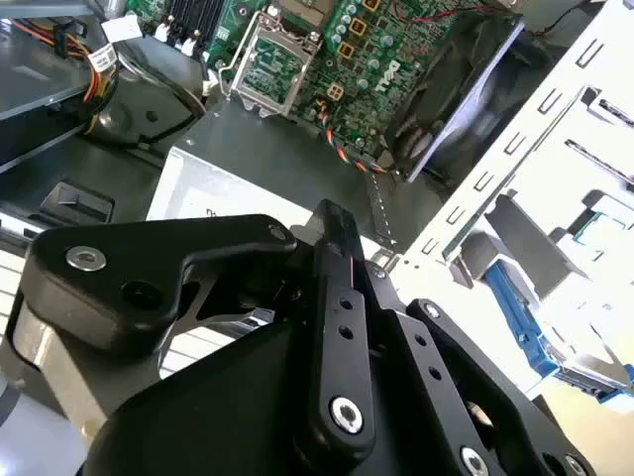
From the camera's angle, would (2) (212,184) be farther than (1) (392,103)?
No

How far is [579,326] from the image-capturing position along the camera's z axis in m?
0.354

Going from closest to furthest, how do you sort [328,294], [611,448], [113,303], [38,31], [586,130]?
[113,303] → [328,294] → [38,31] → [586,130] → [611,448]

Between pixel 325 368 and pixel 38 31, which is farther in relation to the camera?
pixel 38 31

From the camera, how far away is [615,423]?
1963mm

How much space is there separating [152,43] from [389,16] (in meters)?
0.190

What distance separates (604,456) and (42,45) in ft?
9.418

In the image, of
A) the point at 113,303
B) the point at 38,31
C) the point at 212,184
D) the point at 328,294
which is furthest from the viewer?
the point at 38,31

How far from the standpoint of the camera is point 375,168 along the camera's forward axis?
1.109 feet

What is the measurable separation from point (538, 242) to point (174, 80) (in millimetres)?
326

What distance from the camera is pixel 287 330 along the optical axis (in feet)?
0.279

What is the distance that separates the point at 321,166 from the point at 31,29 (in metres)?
0.241

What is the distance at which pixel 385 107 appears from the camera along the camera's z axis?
13.04 inches

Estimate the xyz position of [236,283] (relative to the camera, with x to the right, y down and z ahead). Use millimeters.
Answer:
(-21, 12, 104)

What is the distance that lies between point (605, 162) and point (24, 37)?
0.498 meters

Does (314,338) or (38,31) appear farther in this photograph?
(38,31)

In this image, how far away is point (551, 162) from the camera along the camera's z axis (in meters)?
0.358

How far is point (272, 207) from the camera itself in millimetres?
223

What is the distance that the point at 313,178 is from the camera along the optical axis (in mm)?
263

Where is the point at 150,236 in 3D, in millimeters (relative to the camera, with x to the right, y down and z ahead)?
(-36, 0, 84)

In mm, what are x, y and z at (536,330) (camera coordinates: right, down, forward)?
(173, 73, 305)

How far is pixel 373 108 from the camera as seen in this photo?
1.087 feet
